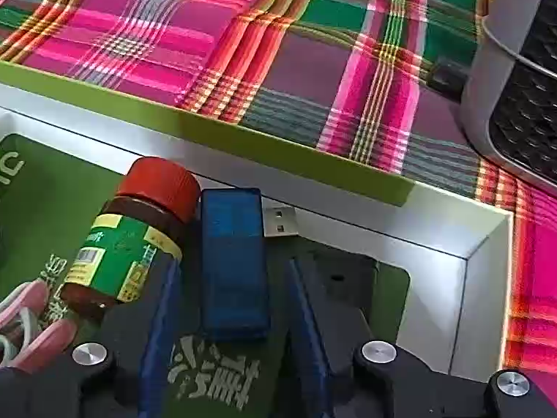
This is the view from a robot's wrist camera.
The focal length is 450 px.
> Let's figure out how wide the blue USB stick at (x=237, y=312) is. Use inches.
0.8 in
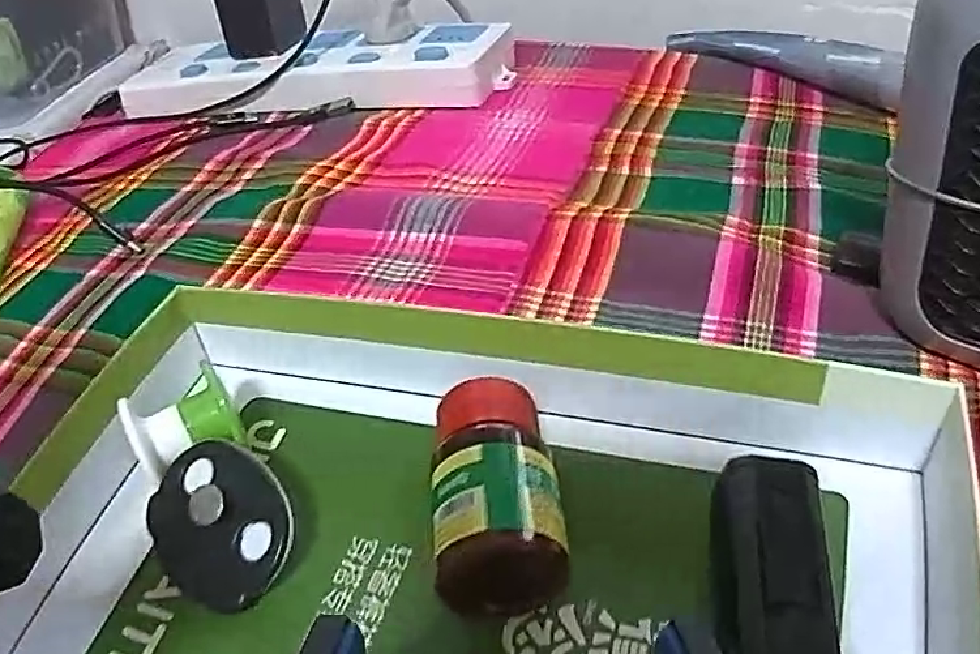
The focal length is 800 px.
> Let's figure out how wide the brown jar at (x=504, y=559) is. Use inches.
1.1 in
